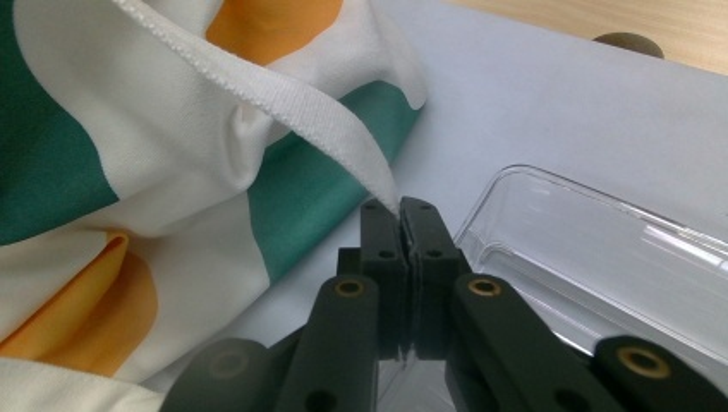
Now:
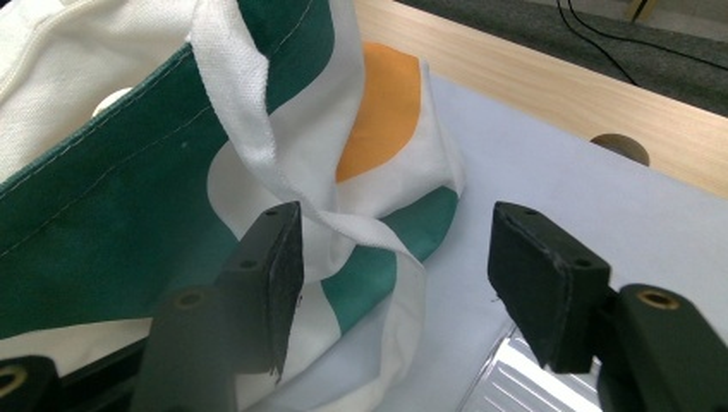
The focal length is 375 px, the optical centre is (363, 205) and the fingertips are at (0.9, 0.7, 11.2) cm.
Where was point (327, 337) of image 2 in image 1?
[255, 283]
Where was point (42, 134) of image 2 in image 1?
out of view
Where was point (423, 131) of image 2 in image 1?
[349, 11]
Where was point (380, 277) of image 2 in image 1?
[317, 208]
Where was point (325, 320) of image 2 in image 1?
[253, 263]
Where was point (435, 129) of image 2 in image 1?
[365, 7]
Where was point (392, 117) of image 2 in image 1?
[312, 3]
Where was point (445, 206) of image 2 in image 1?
[391, 112]
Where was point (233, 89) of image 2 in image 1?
out of view
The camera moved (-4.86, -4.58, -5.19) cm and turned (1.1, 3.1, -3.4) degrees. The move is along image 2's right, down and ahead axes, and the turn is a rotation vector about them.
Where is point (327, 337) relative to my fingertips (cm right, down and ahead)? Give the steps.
Same point in image 1: (255, 283)
Lens distortion: small
With the camera's turn undone = (255, 283) rotated by (-1.1, -3.1, 3.4) degrees = (227, 285)
Disparity in x = 227 - 327 = -100 px
Pixels from centre = 227 - 363 = -136 px
Depth = (focal length * move right - pixels from centre * move ahead) / disparity = (375 * (-4.86) - (-136) * (-5.19)) / (-100) = (-1822.5 - 705.84) / (-100) = -2528.34 / (-100) = 25.3 cm
Right of the camera = (x - centre x) * depth / focal length = (327 - 363) * 25.3 / 375 = -2.4 cm
Down from the camera = (y - centre y) * depth / focal length = (337 - 205) * 25.3 / 375 = 8.9 cm
From the fingertips = (right, down, depth) - fingertips = (-2.4, 8.9, 25.3) - (0.9, 0.7, 11.2) = (-3.3, 8.2, 14.1) cm
Between the fingers? no
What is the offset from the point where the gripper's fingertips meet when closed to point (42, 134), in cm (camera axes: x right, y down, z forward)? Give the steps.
Same point in image 1: out of view, so can't triangulate
Depth ≈ 16.4 cm
Right of the camera ≈ -14.2 cm
Down from the camera ≈ -3.1 cm
From the fingertips = (right, down, depth) - fingertips = (-14.2, -3.1, 16.4) - (0.9, 0.7, 11.2) = (-15.1, -3.8, 5.2) cm
Between the fingers? no
